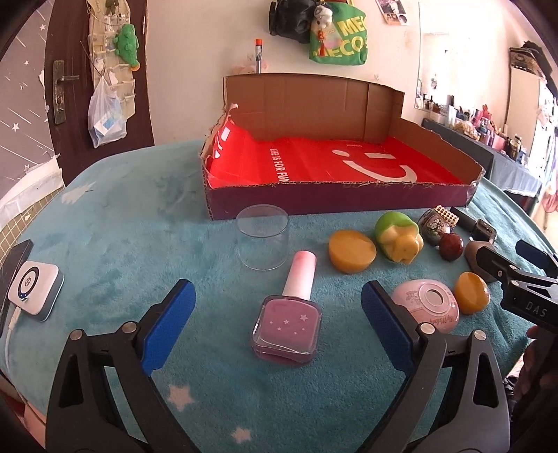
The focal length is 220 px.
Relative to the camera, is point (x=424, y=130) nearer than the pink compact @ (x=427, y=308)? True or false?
False
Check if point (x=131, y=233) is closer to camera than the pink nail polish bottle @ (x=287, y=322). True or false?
False
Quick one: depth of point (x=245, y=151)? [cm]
The camera is 30.3 cm from point (x=245, y=151).
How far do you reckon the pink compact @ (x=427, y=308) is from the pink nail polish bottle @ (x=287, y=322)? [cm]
Estimated: 8.4 cm.
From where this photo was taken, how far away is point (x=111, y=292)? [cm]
12.4 cm or so.
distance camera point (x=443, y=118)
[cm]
I'd estimate 102.8 cm.
